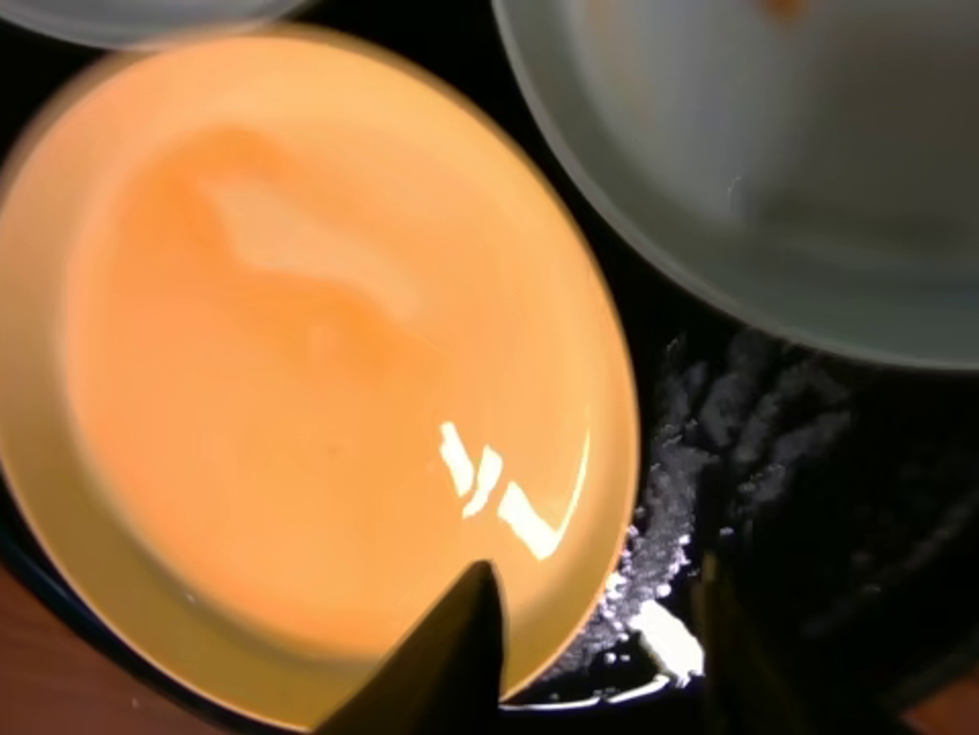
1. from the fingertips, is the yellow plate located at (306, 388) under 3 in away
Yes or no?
no
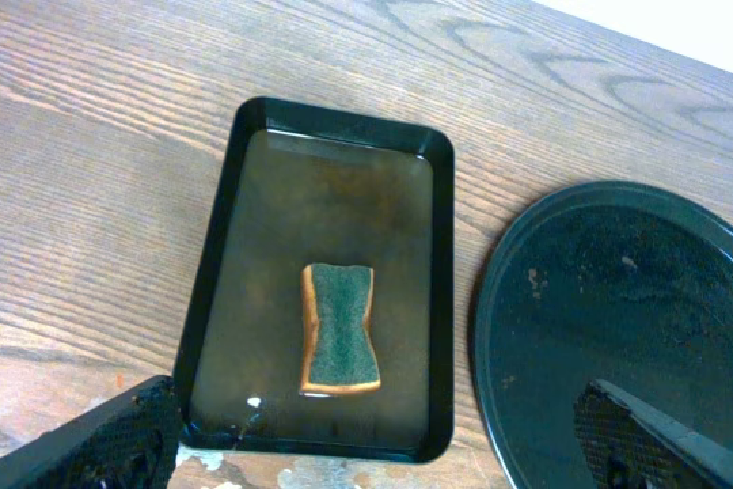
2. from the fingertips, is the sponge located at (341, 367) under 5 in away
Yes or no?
no
